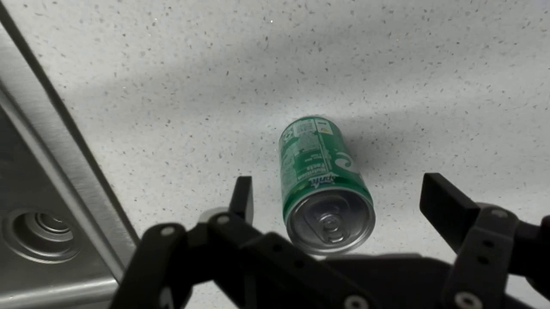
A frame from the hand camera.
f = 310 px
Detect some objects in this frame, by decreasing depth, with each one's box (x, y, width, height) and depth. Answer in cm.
stainless steel sink: [0, 6, 138, 303], 51.9 cm
green soda can: [279, 116, 96, 139], 18.5 cm

